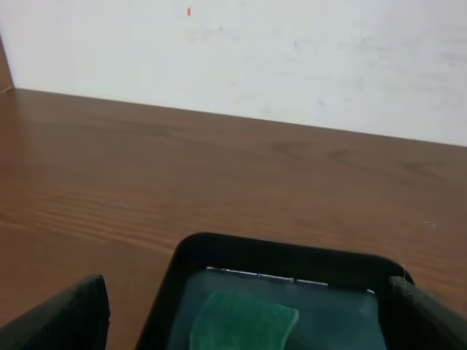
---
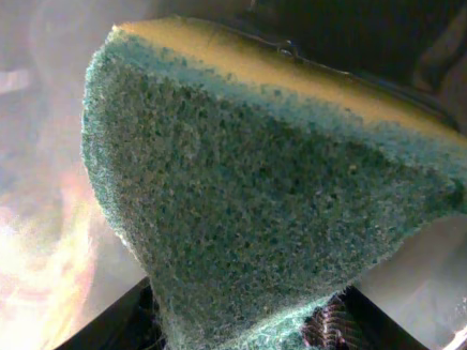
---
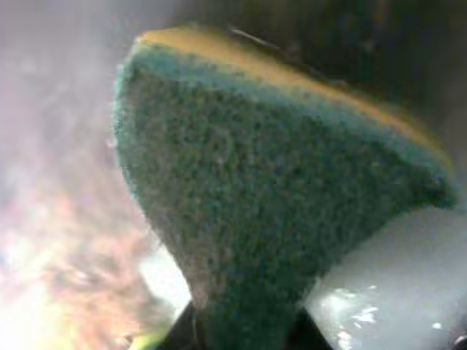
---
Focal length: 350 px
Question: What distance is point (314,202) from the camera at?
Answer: Point (314,202) sits 70mm from the camera.

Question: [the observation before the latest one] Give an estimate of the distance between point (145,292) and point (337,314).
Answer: Taking depth into account, point (145,292) and point (337,314) are 44mm apart.

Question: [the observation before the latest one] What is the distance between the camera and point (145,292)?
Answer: The camera's distance to point (145,292) comes out to 81mm.

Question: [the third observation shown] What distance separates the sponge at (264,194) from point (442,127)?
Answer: A string stretched from the sponge at (264,194) to point (442,127) would measure 47mm.

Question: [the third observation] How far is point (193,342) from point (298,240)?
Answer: The vector from point (193,342) to point (298,240) has a length of 28mm.

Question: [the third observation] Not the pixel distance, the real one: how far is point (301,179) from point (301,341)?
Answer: Between point (301,179) and point (301,341), the distance is 30mm.

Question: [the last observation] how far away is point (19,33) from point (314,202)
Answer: The direct distance between point (314,202) and point (19,33) works out to 80mm.

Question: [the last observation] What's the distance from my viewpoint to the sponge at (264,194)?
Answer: The sponge at (264,194) lies at roughly 72mm from the camera.

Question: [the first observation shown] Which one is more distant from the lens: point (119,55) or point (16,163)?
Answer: In terms of distance to the camera, between point (119,55) and point (16,163) the larger belongs to point (119,55).

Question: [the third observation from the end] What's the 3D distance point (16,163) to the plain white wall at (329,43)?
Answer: The vector from point (16,163) to the plain white wall at (329,43) has a length of 461mm.

